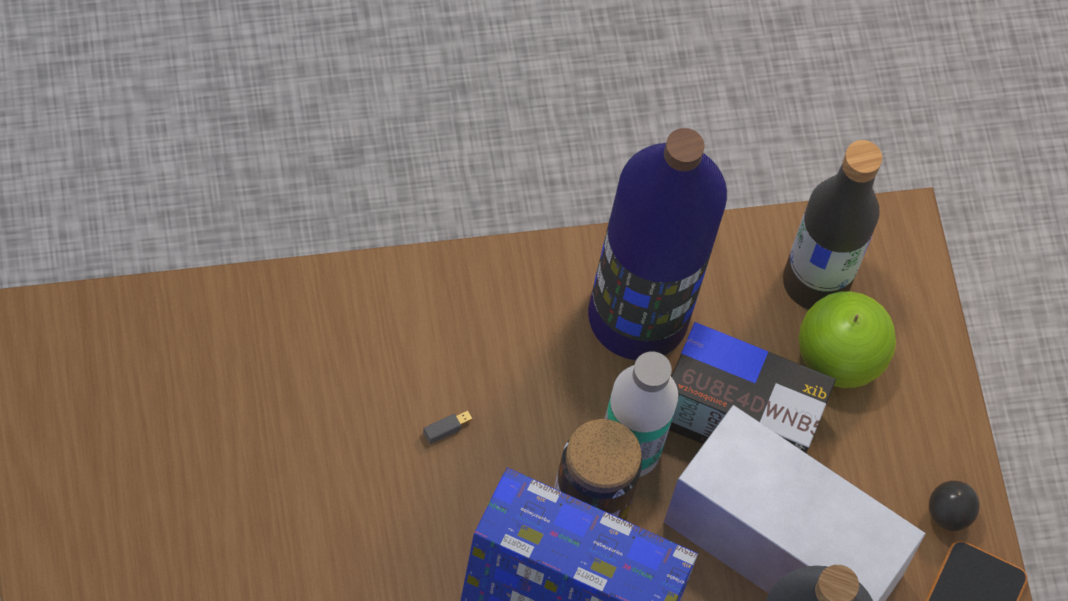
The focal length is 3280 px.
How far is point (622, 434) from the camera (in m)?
2.653
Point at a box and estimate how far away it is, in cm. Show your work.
Pixel: (746, 386)
Endpoints: (673, 372), (815, 429)
Size in the image = sqrt((815 - 673)**2 + (429 - 372)**2) = 153 px
Actual size ~ 12.7 cm
Distance from the camera = focal length * actual size / size in the image = 3280 * 12.7 / 153 = 272.3 cm
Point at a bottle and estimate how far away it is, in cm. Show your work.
Pixel: (657, 246)
Endpoints: (607, 230), (710, 256)
Size in the image = sqrt((710 - 607)**2 + (256 - 230)**2) = 106 px
Actual size ~ 8.6 cm
Distance from the camera = focal length * actual size / size in the image = 3280 * 8.6 / 106 = 266.1 cm
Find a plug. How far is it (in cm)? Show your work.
Pixel: (445, 426)
Endpoints: (425, 437), (470, 415)
Size in the image = sqrt((470 - 425)**2 + (437 - 415)**2) = 50 px
Actual size ~ 4.3 cm
Distance from the camera = focal length * actual size / size in the image = 3280 * 4.3 / 50 = 282.1 cm
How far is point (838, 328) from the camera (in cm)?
276.4
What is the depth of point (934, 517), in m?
2.753
